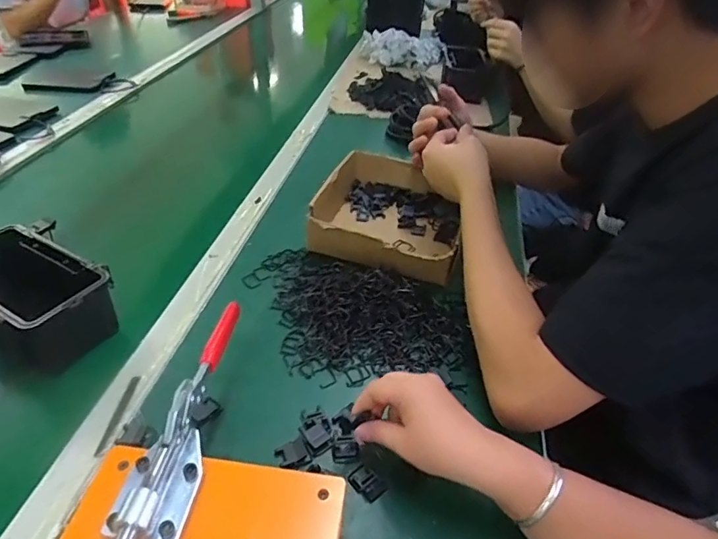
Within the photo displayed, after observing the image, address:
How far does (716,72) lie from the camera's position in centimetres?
46.4

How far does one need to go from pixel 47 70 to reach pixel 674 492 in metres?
1.51

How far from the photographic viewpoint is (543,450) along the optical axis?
1.619 ft

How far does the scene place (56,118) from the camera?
3.130 ft

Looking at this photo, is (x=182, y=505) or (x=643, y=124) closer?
(x=182, y=505)

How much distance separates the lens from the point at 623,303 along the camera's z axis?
46.4 centimetres

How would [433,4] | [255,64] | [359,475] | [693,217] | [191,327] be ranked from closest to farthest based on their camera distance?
[359,475] → [693,217] → [191,327] → [433,4] → [255,64]

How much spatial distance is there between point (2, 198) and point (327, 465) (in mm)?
659

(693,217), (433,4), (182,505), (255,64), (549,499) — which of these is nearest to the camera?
(182,505)

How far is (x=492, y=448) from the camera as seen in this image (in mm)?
401

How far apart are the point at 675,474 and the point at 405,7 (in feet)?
3.80

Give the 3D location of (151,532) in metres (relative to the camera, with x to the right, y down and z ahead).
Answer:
(-0.131, 0.167, 0.318)

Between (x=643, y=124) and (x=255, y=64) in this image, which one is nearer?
(x=643, y=124)

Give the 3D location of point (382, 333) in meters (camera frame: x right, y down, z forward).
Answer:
(0.027, 0.073, 0.573)

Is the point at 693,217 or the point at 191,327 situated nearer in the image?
the point at 693,217

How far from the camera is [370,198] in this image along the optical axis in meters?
0.78

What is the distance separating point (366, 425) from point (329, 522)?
0.10 metres

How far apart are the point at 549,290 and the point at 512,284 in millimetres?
704

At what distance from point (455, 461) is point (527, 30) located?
1.375 ft

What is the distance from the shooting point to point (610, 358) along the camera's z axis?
1.700ft

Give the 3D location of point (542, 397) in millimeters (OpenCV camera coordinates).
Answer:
(169, 118, 463)

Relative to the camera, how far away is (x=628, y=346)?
49.3 centimetres

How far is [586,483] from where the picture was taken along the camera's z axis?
394 millimetres
